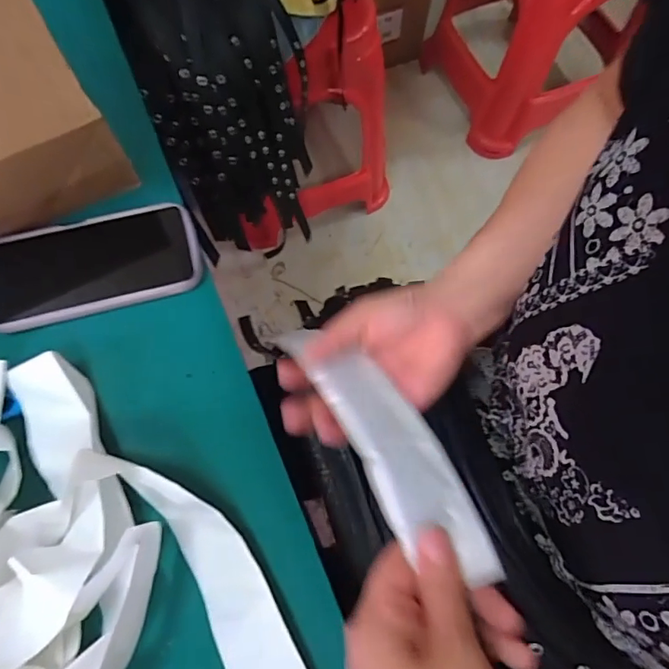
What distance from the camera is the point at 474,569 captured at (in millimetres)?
238

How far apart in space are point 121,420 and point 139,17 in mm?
489

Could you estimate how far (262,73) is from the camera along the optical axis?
0.706m

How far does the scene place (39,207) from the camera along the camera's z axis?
1.331ft

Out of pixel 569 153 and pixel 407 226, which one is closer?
pixel 569 153

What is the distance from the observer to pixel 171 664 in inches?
13.16

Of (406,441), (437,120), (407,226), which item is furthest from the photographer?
(437,120)

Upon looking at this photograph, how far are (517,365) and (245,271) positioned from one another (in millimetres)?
1033

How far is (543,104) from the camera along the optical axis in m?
1.216

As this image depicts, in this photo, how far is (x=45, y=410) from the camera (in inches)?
14.22

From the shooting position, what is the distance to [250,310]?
1196mm

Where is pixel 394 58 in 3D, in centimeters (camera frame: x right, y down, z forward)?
(17.0, -77.8, 141.1)

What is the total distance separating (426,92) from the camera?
4.762 feet

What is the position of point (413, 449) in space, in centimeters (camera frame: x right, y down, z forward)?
(4.4, 6.4, 27.7)

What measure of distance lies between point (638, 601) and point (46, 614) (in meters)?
0.316

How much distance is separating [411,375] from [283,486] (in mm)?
127

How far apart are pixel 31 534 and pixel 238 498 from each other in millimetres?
131

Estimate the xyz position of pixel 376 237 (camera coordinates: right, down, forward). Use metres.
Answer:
(0.107, -0.247, 1.274)

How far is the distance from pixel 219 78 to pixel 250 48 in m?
0.081

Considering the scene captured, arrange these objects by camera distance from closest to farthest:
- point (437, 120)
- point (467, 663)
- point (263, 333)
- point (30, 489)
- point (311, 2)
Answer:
point (467, 663) → point (30, 489) → point (311, 2) → point (263, 333) → point (437, 120)

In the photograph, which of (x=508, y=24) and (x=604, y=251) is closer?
(x=604, y=251)

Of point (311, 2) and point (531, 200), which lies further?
point (311, 2)

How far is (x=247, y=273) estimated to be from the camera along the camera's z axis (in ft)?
4.061
